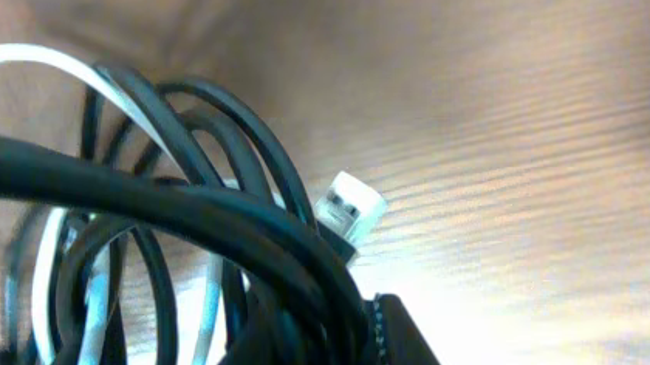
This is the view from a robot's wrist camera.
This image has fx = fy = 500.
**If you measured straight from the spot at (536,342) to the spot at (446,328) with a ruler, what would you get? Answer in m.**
0.041

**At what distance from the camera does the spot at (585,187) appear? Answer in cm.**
21.4

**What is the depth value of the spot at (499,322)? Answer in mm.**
214

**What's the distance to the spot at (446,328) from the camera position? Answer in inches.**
8.4

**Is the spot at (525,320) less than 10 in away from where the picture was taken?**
yep

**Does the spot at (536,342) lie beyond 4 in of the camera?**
yep

